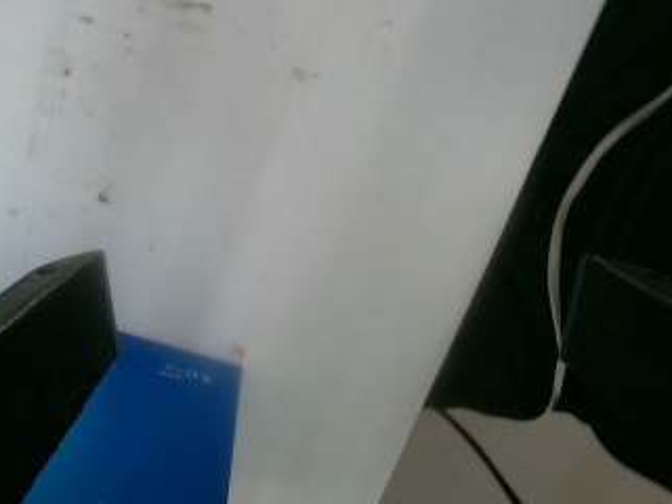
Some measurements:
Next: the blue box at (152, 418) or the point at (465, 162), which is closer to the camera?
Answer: The blue box at (152, 418) is closer.
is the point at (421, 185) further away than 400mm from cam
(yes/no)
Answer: no
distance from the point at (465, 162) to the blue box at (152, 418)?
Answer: The distance is about 243mm.
